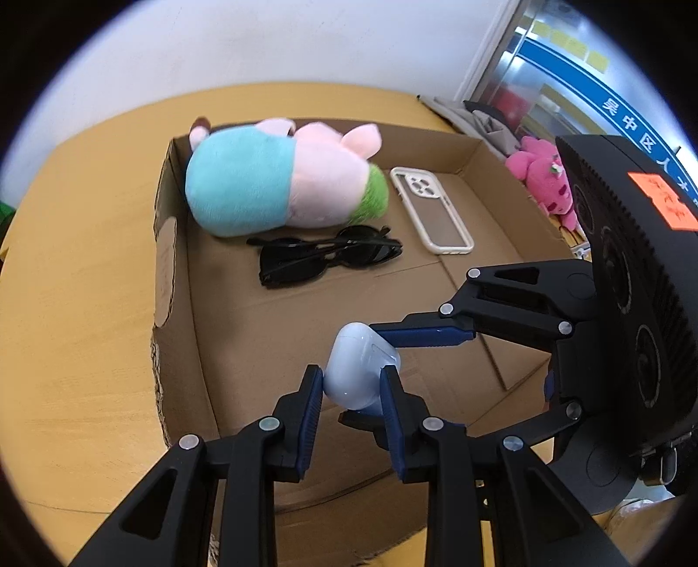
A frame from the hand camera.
From where this photo was taken, how far away is the point at [462, 103]? Give it in cm. Answer: 64.4
Which is the far one, the point at [383, 476] or the point at [532, 165]? Answer: point at [532, 165]
What is the distance between the camera and the point at [276, 152]? Give it in cm. Answer: 18.1
Relative to the camera, is the point at [350, 199] nearer than the point at [265, 175]? Answer: No.
how about the point at [509, 199], is it farther than 10 cm from the camera Answer: Yes.
For the log: distance between the point at [509, 199] and the point at [350, 199]? Give it in cm. Answer: 28.2
Straight-line distance, the point at [383, 476] to the point at [276, 152]? Give it in cm. Answer: 26.5
